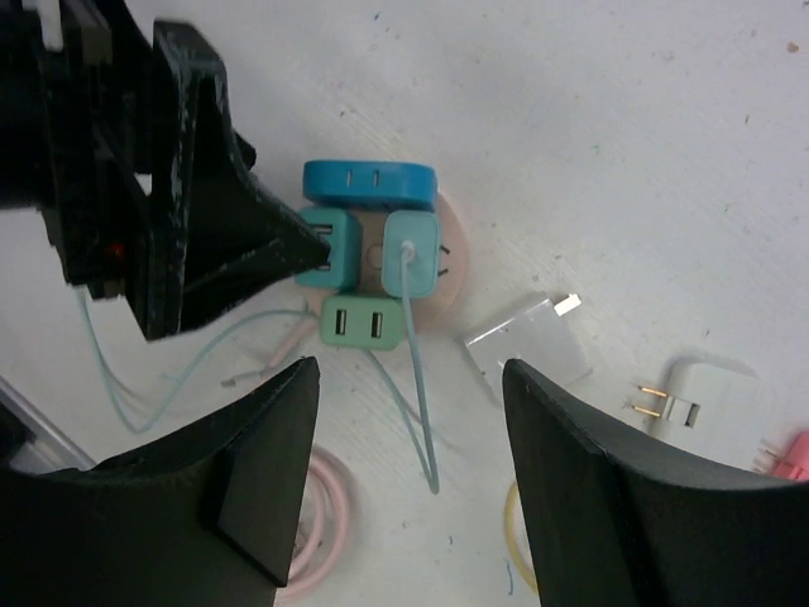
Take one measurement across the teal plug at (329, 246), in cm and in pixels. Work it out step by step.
Real size: about 3.8 cm
Endpoints: (327, 287), (331, 209)
Size in the image = sqrt((331 - 327)^2 + (287 - 209)^2) = 78 px
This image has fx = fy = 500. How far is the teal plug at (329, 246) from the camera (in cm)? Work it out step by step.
Depth = focal length * real size / size in the image = 500 * 3.8 / 78 = 24.4 cm
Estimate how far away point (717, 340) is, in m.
0.300
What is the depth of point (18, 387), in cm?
34.0
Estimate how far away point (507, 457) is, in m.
0.314
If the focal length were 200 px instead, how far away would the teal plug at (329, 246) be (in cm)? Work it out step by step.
Depth = focal length * real size / size in the image = 200 * 3.8 / 78 = 9.7 cm
